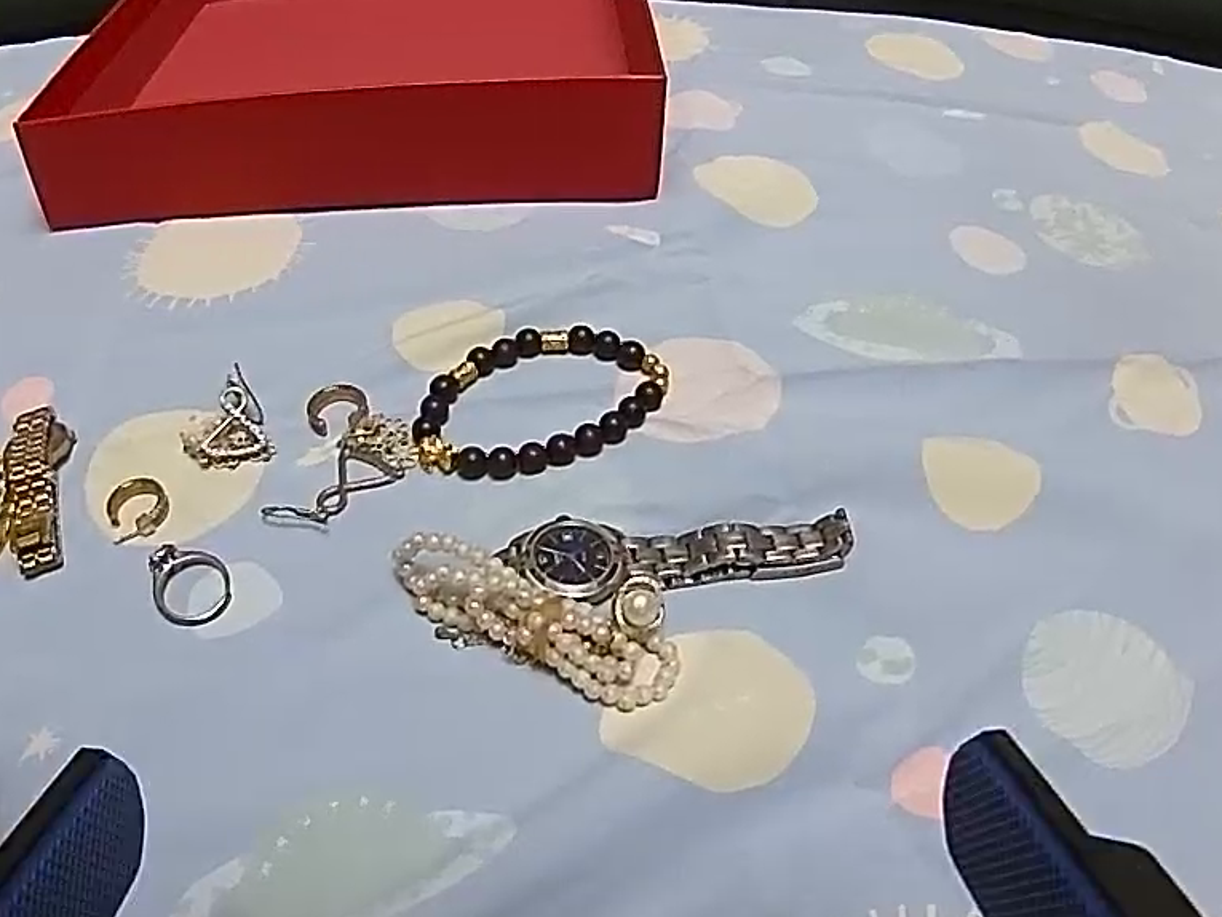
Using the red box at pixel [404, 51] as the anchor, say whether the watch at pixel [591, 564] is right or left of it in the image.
Right
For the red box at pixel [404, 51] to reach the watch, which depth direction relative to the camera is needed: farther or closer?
Closer
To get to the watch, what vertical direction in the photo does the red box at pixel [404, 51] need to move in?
Down
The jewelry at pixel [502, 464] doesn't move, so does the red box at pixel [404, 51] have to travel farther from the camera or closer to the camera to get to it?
Closer
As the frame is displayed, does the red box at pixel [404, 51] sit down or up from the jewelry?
Up
